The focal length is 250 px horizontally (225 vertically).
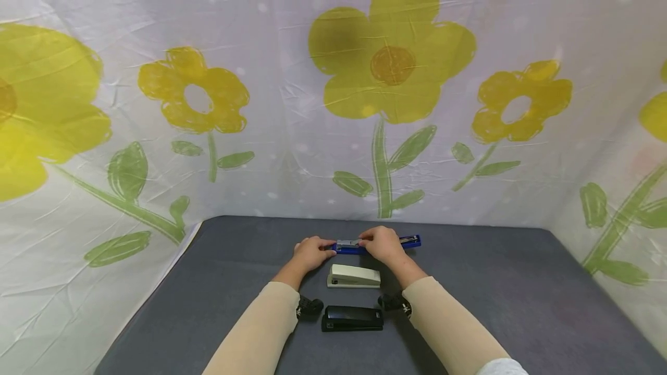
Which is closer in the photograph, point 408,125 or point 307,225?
point 408,125

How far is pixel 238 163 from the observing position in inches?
23.54

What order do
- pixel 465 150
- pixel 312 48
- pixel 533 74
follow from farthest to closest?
1. pixel 465 150
2. pixel 533 74
3. pixel 312 48

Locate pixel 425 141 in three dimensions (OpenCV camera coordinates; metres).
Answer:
(0.190, -0.113, 0.553)

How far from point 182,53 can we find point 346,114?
0.986 feet

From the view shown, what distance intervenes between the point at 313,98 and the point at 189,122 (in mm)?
265

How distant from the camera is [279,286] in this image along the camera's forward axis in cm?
44.9

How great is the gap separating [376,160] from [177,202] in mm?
489

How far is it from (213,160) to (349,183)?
0.328m

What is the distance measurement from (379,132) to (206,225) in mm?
563

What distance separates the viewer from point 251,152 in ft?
1.875

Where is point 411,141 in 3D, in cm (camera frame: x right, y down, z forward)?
(15.8, -11.2, 54.7)

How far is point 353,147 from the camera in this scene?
0.547 metres

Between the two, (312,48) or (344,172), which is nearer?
(312,48)

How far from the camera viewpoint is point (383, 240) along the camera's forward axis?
1.783 feet

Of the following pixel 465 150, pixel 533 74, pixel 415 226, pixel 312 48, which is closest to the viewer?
pixel 312 48

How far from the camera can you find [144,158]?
18.63 inches

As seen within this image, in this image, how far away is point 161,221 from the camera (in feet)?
1.814

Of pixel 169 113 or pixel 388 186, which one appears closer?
pixel 169 113

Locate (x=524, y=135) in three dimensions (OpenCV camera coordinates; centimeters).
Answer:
(39.6, -12.3, 53.6)

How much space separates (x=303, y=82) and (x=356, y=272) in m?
0.435

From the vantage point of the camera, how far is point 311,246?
585 mm

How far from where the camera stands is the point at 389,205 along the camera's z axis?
27.52 inches
